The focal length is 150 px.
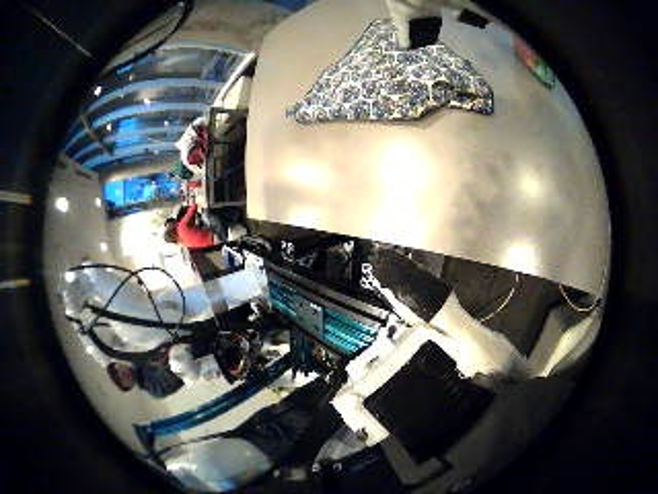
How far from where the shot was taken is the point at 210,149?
38.06 inches

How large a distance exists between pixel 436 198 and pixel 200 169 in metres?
1.802

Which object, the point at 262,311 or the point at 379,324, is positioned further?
the point at 262,311

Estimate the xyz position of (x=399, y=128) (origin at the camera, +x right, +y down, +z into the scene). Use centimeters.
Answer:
(10.9, -17.6, 19.1)

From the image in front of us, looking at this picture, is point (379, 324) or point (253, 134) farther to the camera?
point (253, 134)

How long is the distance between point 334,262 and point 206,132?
1.503 meters

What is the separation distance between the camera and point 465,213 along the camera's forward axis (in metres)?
0.165

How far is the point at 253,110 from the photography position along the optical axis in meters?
0.415

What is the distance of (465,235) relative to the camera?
0.171m

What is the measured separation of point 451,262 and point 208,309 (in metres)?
1.049

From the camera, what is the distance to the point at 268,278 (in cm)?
40.7

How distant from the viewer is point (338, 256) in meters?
0.699

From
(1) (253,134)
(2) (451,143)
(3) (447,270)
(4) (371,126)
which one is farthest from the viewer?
(3) (447,270)

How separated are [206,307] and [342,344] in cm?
33.2

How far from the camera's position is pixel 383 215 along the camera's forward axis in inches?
9.48

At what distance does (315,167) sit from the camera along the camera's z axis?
12.01 inches

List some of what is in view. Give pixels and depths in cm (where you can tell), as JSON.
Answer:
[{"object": "patterned blue-and-white cloth", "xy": [397, 77]}, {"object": "pale table", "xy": [430, 196], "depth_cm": 19.1}]

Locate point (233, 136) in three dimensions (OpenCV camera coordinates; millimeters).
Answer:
(-1495, -1665, 1874)
